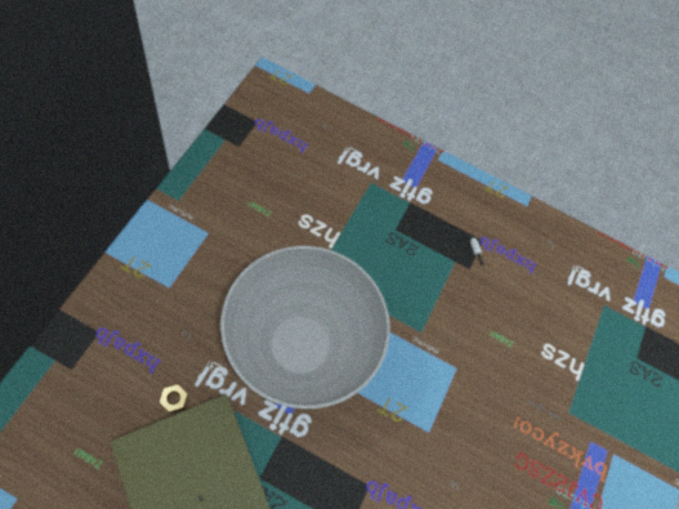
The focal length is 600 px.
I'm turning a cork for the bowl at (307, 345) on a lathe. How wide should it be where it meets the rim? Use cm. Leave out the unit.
18
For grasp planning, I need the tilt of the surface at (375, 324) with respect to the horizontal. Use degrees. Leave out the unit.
67
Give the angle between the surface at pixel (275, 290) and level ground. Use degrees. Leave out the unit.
54
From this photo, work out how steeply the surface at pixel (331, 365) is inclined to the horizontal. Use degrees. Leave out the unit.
46
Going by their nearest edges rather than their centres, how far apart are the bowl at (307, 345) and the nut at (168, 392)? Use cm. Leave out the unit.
8
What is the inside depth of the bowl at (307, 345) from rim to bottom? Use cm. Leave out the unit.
9
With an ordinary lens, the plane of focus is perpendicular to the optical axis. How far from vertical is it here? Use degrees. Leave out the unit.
64
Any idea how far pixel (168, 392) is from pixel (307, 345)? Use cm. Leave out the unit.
17
